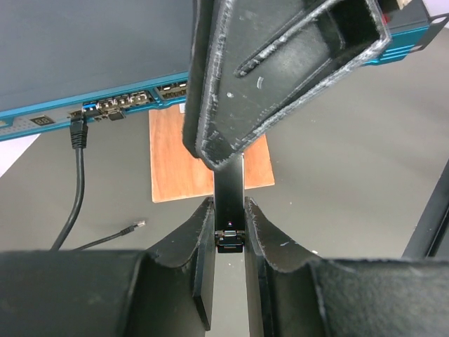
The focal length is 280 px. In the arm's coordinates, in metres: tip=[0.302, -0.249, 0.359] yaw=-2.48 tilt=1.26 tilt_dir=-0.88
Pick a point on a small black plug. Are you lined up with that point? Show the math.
Small black plug: pixel (230, 242)
Going straight down, the gripper lands at: (229, 204)
Error right in the image ≈ 0.002 m
Error up in the image ≈ -0.022 m
Image right, in the arm's axes = (cos(yaw), sin(yaw)) = (cos(-2.48), sin(-2.48)) = (-0.789, -0.614)
Image up, in the arm's axes = (-sin(yaw), cos(yaw)) = (0.614, -0.789)
Move = error right * image right + error up * image up = 0.002 * (-0.789, -0.614) + (-0.022) * (0.614, -0.789) = (-0.015, 0.016) m
Goal = tip + move = (0.302, -0.249) + (-0.015, 0.016) = (0.287, -0.233) m
Distance to move = sqrt((-0.015)^2 + 0.016^2) = 0.022 m
Lined up (within 0.02 m)? 0.022 >= 0.02, so no
